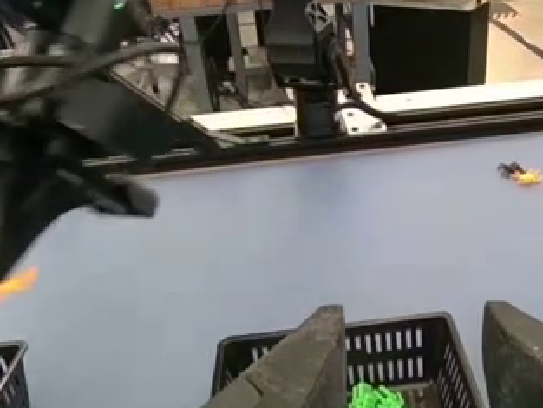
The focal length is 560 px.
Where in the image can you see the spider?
[9, 283]

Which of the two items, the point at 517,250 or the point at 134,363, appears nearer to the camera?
the point at 134,363

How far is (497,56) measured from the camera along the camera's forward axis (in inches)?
136.31

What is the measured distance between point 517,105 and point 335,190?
0.314m

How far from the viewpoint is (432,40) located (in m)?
2.532

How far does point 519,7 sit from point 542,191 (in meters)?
4.594

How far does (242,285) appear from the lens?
515 millimetres

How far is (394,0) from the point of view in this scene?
8.404ft

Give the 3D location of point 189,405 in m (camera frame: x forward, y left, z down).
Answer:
(0.402, 0.056, 0.143)

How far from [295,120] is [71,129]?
0.436m

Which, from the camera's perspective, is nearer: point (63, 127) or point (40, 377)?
point (63, 127)

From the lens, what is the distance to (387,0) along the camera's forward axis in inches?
100.91

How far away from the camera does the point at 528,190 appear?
582 mm

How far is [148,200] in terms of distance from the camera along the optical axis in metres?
0.427

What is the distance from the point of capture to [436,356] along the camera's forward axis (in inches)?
14.46

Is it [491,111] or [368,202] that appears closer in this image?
[368,202]

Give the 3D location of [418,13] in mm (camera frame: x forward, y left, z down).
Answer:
(2505, -665, -853)

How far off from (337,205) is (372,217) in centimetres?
4.7
